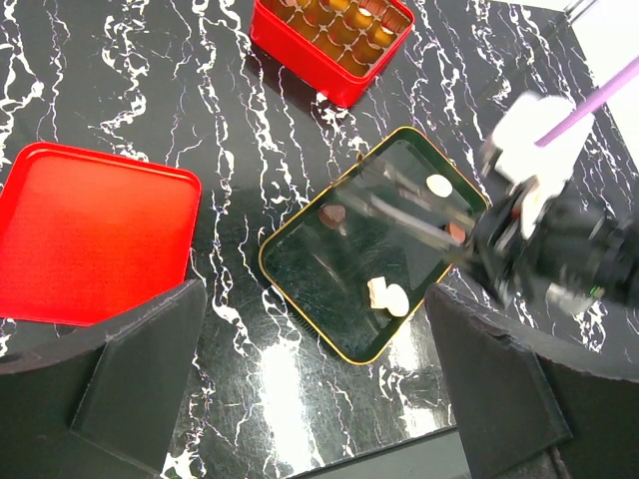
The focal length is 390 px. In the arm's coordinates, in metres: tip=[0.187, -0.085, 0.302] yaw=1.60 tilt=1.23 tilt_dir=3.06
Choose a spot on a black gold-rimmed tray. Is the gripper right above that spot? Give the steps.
Black gold-rimmed tray: at (318, 264)
Spot straight below the gripper: (236, 350)
Gap right in the image ≈ 0.088 m
Gap up in the image ≈ 0.102 m
Image right, in the arm's axes = (cos(yaw), sin(yaw)) = (cos(1.60), sin(1.60)) = (-0.029, 1.000)
Image up, in the arm's axes = (-sin(yaw), cos(yaw)) = (-1.000, -0.029)
Move = gap right × image right + gap up × image up = 0.088 × (-0.029, 1.000) + 0.102 × (-1.000, -0.029) = (-0.105, 0.085) m
Target = tip + move = (0.187, -0.085) + (-0.105, 0.085) = (0.082, 0.000) m
Distance to move = √((-0.105)² + 0.085²) = 0.135 m
Lined up (within 0.02 m)? 0.135 ≥ 0.02, so no
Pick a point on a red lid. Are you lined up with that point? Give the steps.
Red lid: at (96, 225)
Spot straight below the gripper: (236, 350)
Gap right in the image ≈ -0.157 m
Gap up in the image ≈ 0.124 m
Image right, in the arm's axes = (cos(yaw), sin(yaw)) = (cos(1.60), sin(1.60)) = (-0.029, 1.000)
Image up, in the arm's axes = (-sin(yaw), cos(yaw)) = (-1.000, -0.029)
Move = gap right × image right + gap up × image up = -0.157 × (-0.029, 1.000) + 0.124 × (-1.000, -0.029) = (-0.119, -0.161) m
Target = tip + move = (0.187, -0.085) + (-0.119, -0.161) = (0.068, -0.246) m
Distance to move = √((-0.119)² + (-0.161)²) = 0.200 m
Lined up (within 0.02 m)? 0.200 ≥ 0.02, so no
